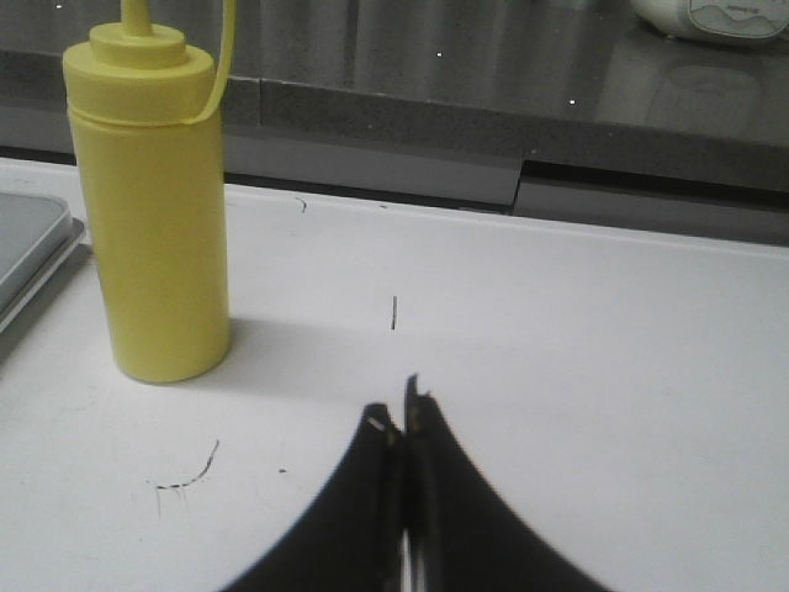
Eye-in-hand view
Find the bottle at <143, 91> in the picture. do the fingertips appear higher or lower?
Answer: lower
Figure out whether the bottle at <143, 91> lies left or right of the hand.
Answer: left
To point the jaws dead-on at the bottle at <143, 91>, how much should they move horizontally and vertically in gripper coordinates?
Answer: left 100 mm, up 56 mm
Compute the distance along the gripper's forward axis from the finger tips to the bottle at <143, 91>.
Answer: ~150 mm
